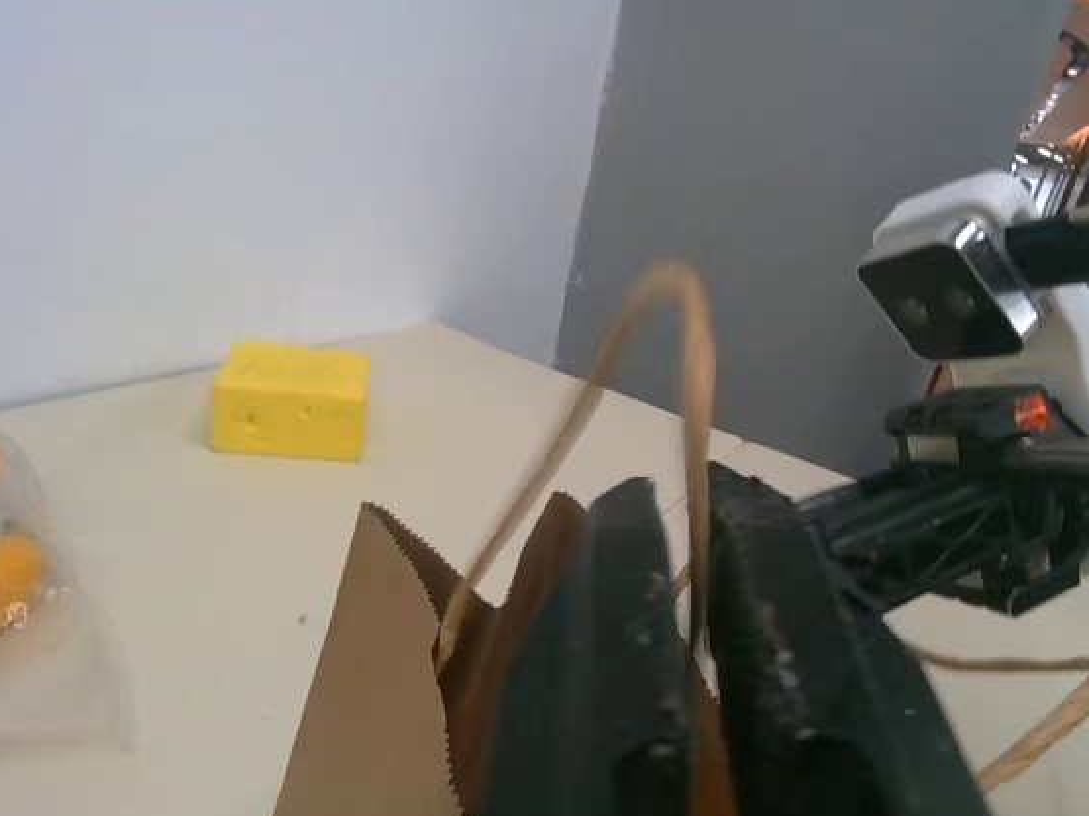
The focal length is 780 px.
width of the yellow block at (283, 399):
9.3 cm.
